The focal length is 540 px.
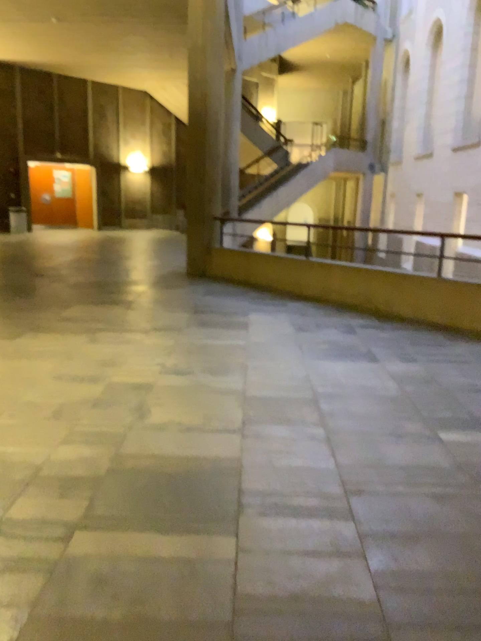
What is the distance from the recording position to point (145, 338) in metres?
4.58

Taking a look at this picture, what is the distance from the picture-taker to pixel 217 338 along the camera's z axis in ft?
15.4

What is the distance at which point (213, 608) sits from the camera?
1621 millimetres

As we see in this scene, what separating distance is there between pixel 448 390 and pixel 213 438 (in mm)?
1771

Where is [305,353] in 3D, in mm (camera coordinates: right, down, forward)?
(535, 320, 4352)

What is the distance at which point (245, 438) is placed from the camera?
278 centimetres

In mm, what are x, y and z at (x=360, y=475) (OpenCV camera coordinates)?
(548, 734, 2434)

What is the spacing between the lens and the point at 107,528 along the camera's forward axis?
1995 mm

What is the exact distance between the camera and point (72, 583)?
67.1 inches

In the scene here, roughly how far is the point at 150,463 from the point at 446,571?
1.30 metres

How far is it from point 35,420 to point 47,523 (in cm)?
101

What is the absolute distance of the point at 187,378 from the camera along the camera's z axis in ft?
12.0

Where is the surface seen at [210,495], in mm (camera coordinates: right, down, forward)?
(-120, 755, 2227)

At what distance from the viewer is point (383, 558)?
187 centimetres

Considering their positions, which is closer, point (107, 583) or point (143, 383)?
point (107, 583)

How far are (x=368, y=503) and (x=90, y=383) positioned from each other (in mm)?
2003

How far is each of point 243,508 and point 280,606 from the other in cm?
53

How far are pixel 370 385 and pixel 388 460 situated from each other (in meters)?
1.10

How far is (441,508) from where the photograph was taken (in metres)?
2.20
